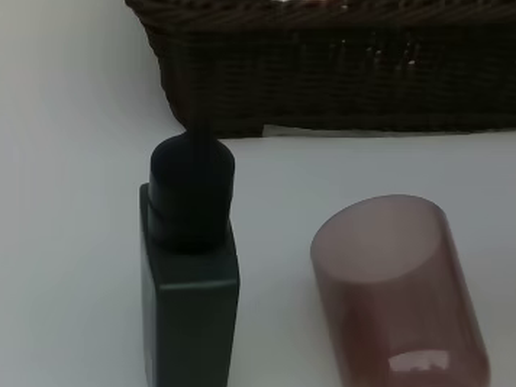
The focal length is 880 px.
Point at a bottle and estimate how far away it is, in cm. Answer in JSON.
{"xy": [192, 280], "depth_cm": 32.3}
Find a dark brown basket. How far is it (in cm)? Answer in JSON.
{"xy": [403, 52], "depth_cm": 47.6}
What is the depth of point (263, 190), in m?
0.515
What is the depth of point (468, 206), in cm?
51.0
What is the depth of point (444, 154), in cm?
53.6
